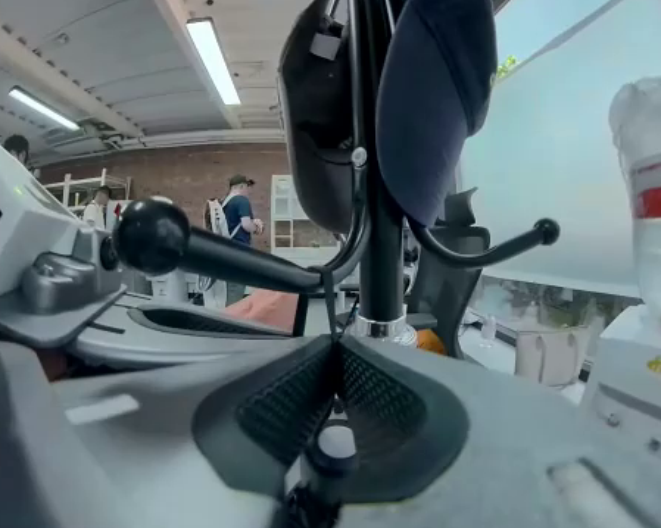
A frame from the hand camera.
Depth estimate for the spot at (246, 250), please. The camera depth at the spot at (246, 250) is 9.3 cm.
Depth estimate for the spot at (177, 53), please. The camera depth at the spot at (177, 53) is 134.2 cm.
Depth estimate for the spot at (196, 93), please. The camera depth at the spot at (196, 93) is 204.4 cm.
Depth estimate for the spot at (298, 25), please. The camera depth at the spot at (298, 25) is 13.7 cm.
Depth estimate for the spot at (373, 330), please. The camera depth at the spot at (373, 330) is 15.0 cm.
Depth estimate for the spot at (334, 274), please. The camera depth at the spot at (334, 274) is 12.8 cm.
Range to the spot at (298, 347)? The camera sees the spot at (298, 347) at a depth of 9.9 cm.
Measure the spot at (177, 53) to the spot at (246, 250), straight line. Measured point to point, the spot at (177, 53) and the spot at (246, 250) are 280.6 cm apart.
